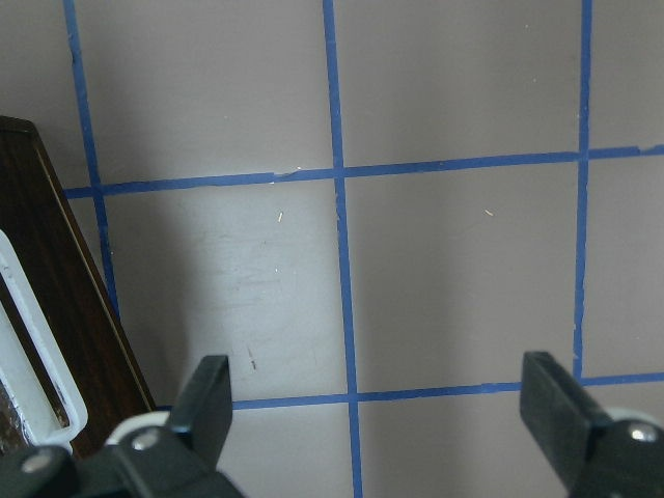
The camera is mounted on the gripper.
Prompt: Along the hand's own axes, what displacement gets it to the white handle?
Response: left 0.222 metres, down 0.119 metres and forward 0.148 metres

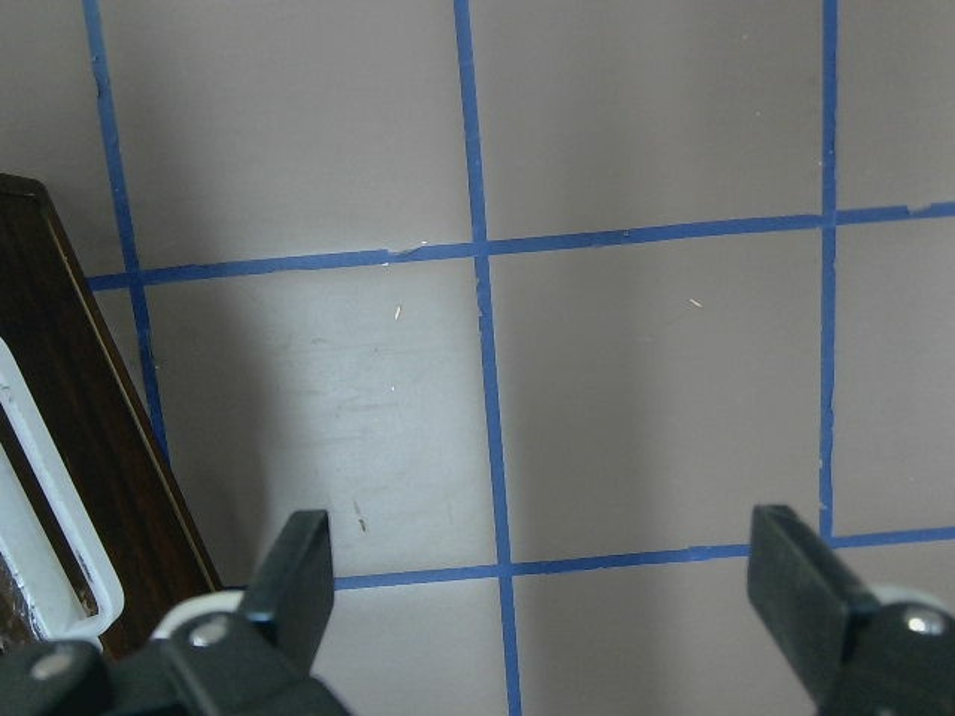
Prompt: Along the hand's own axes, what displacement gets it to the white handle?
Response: left 0.230 metres, down 0.103 metres and forward 0.152 metres

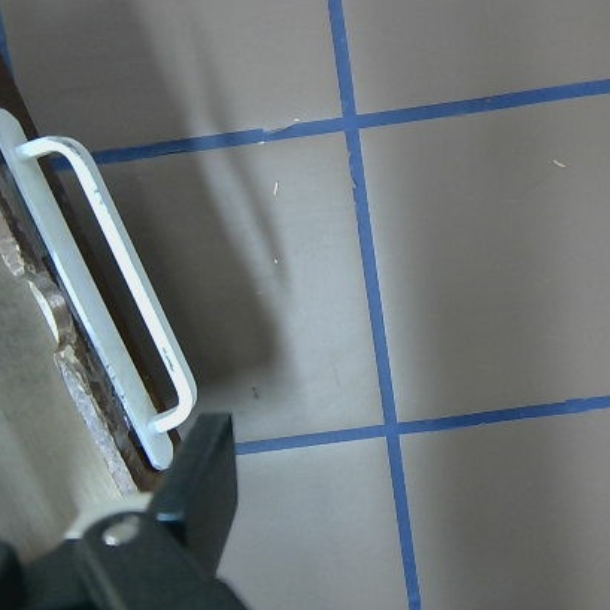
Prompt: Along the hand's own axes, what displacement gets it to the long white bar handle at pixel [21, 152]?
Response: left 0.194 metres, up 0.052 metres and forward 0.197 metres

